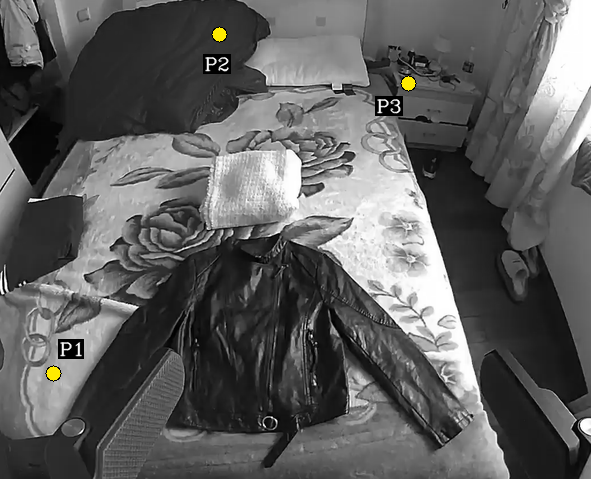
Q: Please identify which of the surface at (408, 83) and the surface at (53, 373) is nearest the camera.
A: surface at (53, 373)
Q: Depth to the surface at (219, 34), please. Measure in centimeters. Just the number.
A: 127
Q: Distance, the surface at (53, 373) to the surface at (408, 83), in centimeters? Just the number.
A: 170
